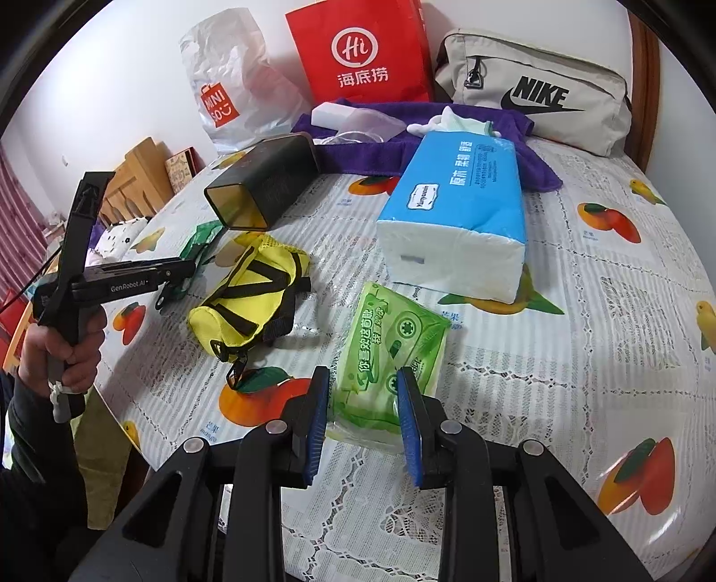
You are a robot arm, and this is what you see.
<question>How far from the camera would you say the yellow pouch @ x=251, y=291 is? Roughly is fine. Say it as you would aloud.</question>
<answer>Two hundred four millimetres</answer>
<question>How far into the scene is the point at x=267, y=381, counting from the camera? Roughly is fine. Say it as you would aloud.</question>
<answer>One hundred sixty-six millimetres</answer>
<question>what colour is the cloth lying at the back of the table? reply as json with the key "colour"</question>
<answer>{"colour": "purple"}</answer>
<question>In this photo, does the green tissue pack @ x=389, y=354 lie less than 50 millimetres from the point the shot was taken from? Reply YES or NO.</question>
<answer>NO</answer>
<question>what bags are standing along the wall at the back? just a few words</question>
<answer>white plastic bag, red paper bag, nike bag</answer>
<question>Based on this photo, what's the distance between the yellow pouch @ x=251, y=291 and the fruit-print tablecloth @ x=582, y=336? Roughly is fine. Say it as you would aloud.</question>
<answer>Two hundred forty-two millimetres</answer>
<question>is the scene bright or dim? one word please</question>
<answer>bright</answer>
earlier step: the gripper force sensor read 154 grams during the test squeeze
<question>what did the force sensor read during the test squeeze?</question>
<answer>it read 154 grams during the test squeeze.</answer>
